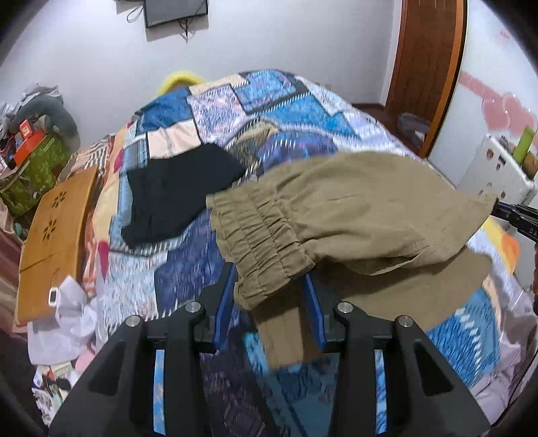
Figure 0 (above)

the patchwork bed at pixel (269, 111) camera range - 612 millimetres
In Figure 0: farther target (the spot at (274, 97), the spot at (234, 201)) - the spot at (274, 97)
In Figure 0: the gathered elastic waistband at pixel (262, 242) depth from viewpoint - 131 millimetres
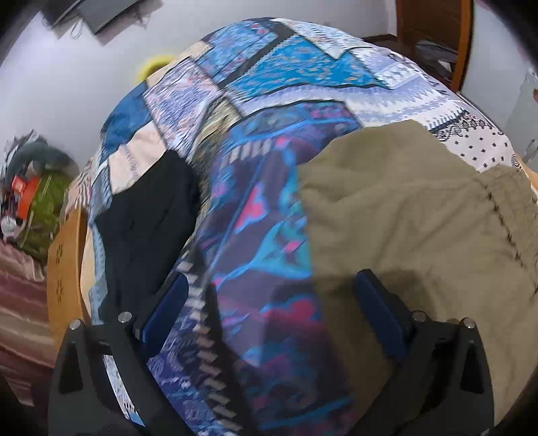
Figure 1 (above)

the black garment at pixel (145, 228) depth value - 283 millimetres
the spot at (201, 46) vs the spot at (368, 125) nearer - the spot at (368, 125)
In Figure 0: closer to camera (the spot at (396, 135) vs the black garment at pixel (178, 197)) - the black garment at pixel (178, 197)
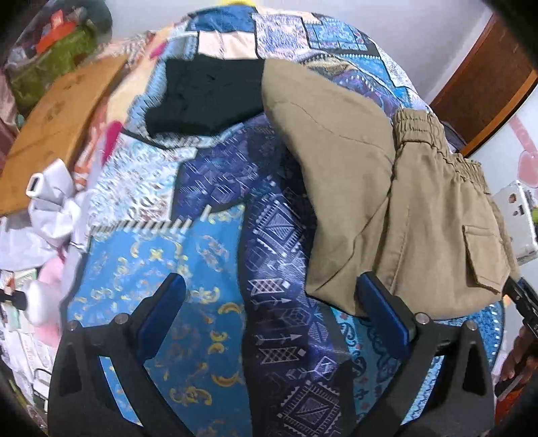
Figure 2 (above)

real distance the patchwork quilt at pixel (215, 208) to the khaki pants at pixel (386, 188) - 130 millimetres
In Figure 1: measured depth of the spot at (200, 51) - 401 millimetres
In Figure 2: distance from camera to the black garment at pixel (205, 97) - 283 millimetres
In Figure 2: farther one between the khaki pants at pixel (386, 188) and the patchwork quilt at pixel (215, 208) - the patchwork quilt
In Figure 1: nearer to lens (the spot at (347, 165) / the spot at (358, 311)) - the spot at (358, 311)
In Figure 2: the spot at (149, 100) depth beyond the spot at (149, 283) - 103 millimetres
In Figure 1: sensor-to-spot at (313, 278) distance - 116 millimetres
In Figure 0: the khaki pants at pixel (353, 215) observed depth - 135 millimetres
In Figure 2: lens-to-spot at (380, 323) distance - 72 millimetres
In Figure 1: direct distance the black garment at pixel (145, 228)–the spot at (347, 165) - 296 millimetres
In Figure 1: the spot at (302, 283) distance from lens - 116 millimetres
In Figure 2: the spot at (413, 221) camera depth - 103 millimetres
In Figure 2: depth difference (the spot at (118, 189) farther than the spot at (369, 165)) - 80 millimetres
